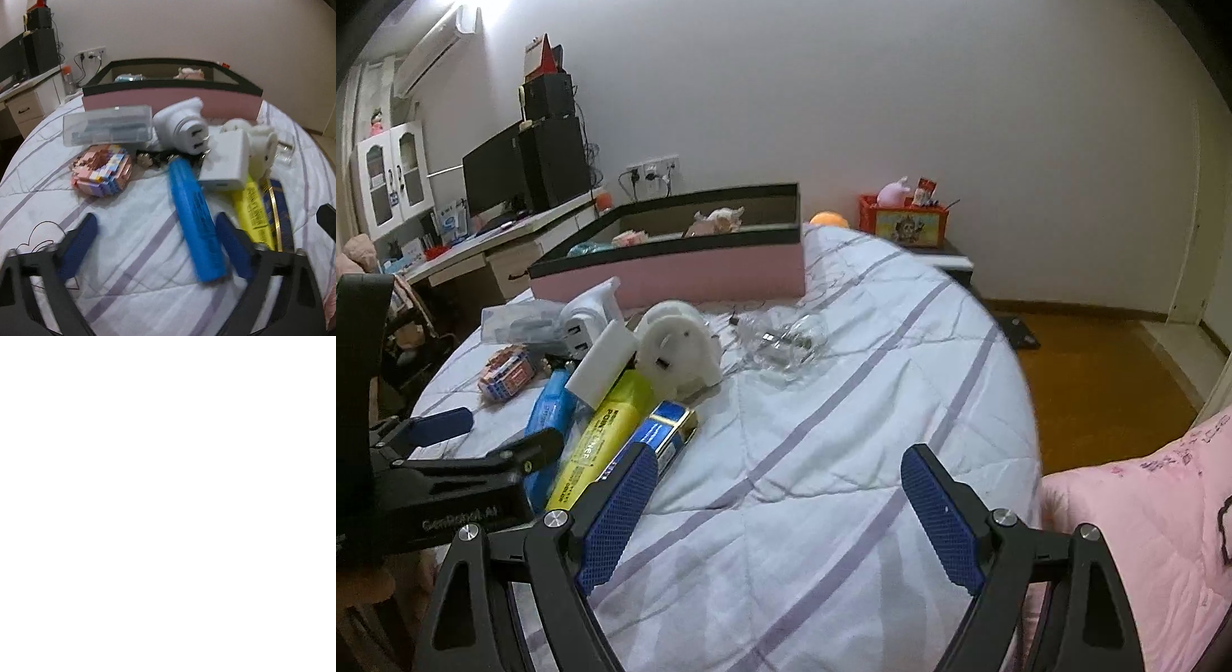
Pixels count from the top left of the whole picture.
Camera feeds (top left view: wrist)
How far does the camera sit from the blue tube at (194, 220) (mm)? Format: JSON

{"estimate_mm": 104}

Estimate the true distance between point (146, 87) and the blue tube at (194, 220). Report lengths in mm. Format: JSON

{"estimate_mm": 172}

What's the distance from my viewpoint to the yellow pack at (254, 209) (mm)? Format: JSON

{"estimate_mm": 114}

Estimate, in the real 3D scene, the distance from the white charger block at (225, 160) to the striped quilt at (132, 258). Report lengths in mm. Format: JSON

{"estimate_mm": 102}

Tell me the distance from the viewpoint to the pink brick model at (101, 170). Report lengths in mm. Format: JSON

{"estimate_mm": 122}

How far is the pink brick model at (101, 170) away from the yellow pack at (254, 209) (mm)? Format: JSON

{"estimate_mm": 129}

